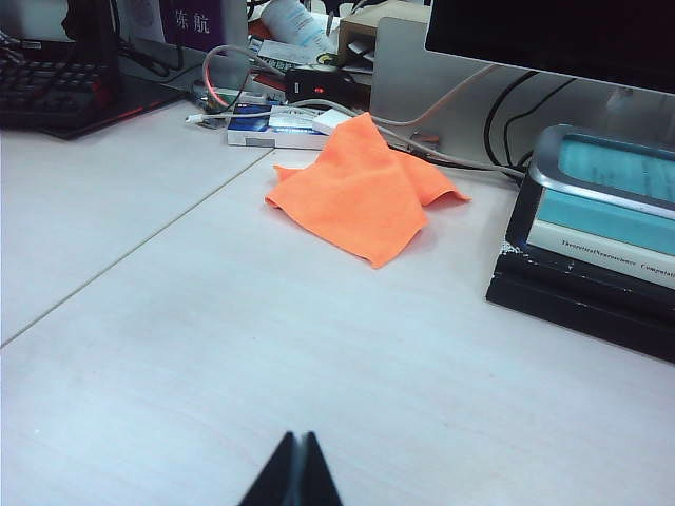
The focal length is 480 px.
Is the distance from the camera to the rag at (364,190) greater than the distance to point (402,281)?
Yep

Checking: how far is point (211,369) from my camera right now? Give it in mm. No need to be exact. Number only.
355

So how far away from us is point (259,395) in this picture? Give it in mm. No need to be exact. Number only.
340

Looking at this photo, what's the depth of point (496,474)? Give it in mm. No need to be exact. Number only.
307

What's the difference between how far point (275,21) is and how far point (198,200) is from the camera? Give it in mm. No need to be exact. Number only.
234

Compute the depth of point (464,254) in camera coordinates. Give it in mm. No need to be exact. Number only.
493

